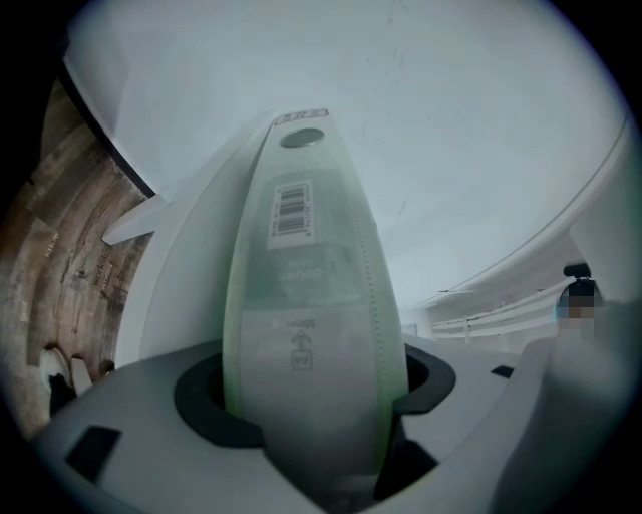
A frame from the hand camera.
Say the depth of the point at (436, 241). ~66.1 centimetres
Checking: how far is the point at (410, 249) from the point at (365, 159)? ~57.0 centimetres
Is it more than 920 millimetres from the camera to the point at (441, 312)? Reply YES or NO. YES
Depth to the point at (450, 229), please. ~56.9 centimetres
